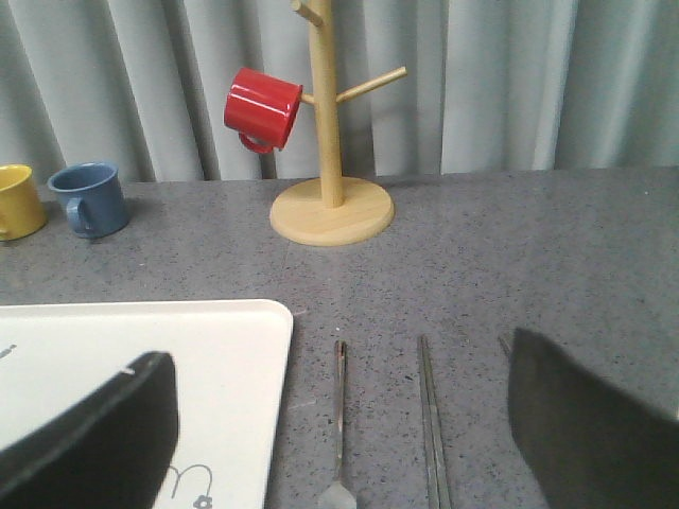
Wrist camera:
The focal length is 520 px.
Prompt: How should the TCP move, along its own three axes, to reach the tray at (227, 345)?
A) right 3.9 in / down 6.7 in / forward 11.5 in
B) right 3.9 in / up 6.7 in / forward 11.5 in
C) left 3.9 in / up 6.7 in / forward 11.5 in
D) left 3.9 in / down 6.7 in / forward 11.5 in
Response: D

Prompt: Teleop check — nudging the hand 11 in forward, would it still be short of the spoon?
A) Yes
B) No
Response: B

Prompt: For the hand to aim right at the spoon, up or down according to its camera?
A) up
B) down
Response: B

